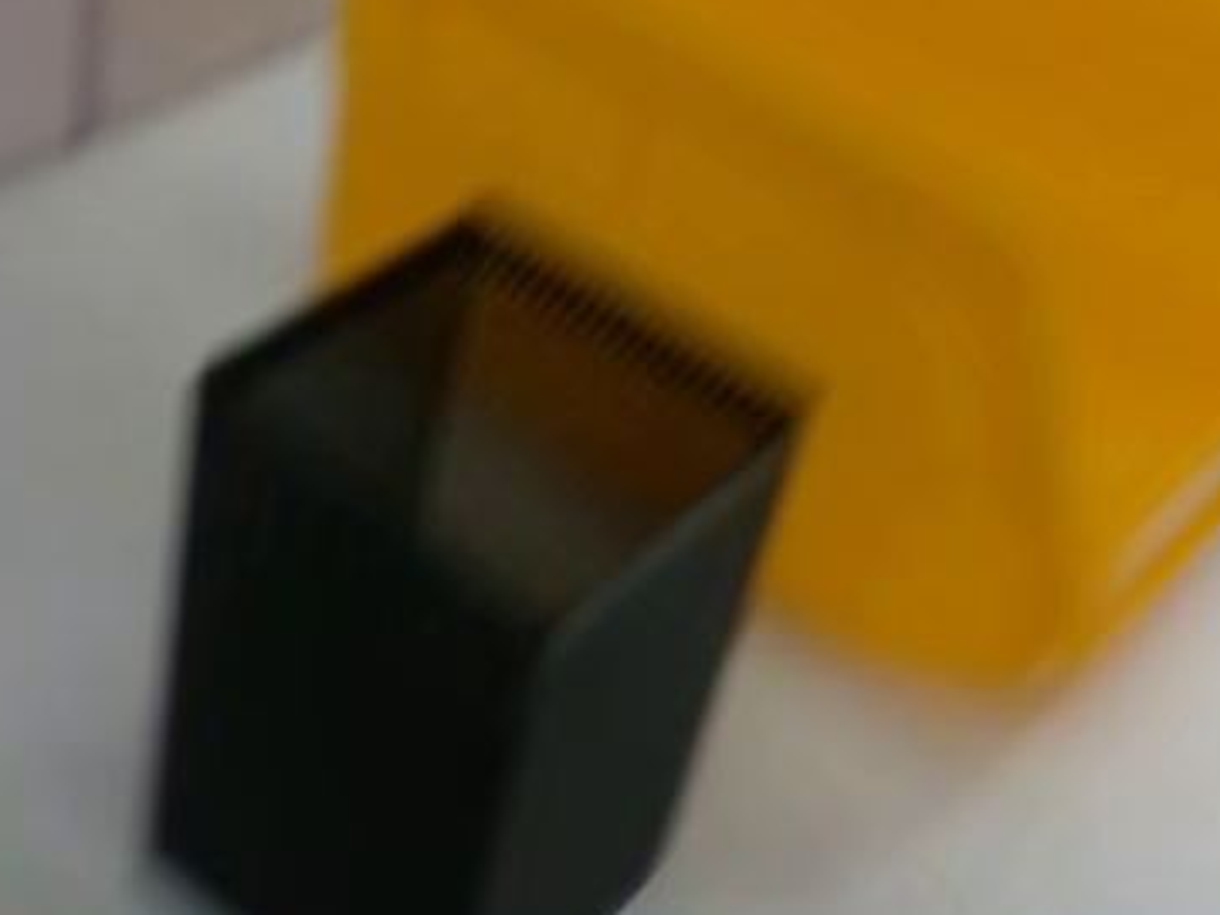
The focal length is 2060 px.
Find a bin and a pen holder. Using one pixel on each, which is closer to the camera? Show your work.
Bin: at (899, 330), depth ≈ 39.0 cm
Pen holder: at (459, 686), depth ≈ 30.6 cm
Comparison: 30.6 < 39.0
Closer: pen holder
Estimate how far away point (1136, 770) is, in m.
0.446
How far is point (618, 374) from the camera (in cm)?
36.2
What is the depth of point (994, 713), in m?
0.450
